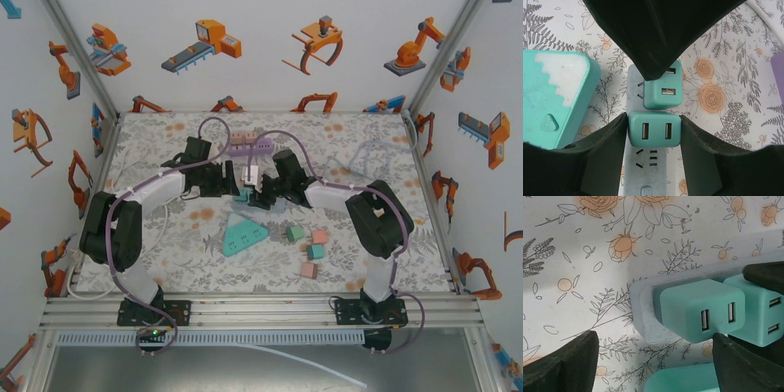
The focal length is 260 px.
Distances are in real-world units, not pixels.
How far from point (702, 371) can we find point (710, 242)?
10.9 cm

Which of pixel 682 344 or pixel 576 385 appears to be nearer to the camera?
pixel 576 385

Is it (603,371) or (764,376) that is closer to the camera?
(764,376)

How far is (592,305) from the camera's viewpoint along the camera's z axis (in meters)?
0.189

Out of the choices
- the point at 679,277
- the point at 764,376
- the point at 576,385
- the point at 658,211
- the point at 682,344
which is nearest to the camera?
the point at 764,376

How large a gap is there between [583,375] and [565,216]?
3.98 inches

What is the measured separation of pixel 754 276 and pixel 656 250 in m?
0.075

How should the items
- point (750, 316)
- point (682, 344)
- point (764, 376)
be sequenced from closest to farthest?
point (764, 376), point (750, 316), point (682, 344)

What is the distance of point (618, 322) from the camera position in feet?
0.663

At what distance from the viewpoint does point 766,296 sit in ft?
0.499

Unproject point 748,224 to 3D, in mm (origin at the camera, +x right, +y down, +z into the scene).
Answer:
(83, -60, 229)

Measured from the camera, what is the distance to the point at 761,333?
0.158 metres

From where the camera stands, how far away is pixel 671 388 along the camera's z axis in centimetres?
18.8

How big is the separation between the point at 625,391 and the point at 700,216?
6.29 inches

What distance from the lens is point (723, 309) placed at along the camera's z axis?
146mm

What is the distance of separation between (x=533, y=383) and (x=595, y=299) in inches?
4.61

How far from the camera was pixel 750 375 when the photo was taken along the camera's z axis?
85mm

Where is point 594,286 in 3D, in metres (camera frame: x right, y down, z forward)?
(-0.042, -0.005, 0.186)

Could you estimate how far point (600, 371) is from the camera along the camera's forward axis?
208 millimetres

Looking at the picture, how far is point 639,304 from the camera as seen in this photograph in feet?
0.636

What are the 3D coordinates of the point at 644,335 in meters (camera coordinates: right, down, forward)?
(-0.007, 0.032, 0.200)

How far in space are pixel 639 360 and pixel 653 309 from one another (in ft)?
0.179

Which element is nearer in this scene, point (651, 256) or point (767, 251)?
point (651, 256)
